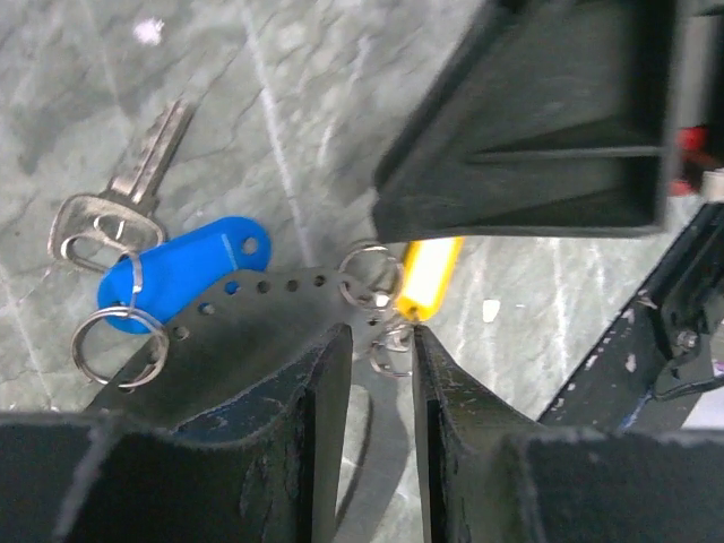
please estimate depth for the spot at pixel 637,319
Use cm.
I'd say 27.8 cm.
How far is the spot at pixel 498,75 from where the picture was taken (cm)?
It's roughly 11.8 cm from the lens.
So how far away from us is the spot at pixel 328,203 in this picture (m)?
0.166 m, roughly.
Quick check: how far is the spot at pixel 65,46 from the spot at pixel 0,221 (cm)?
My estimate is 4.5 cm.
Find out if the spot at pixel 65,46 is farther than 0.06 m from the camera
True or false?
true
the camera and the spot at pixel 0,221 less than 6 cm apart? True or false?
false
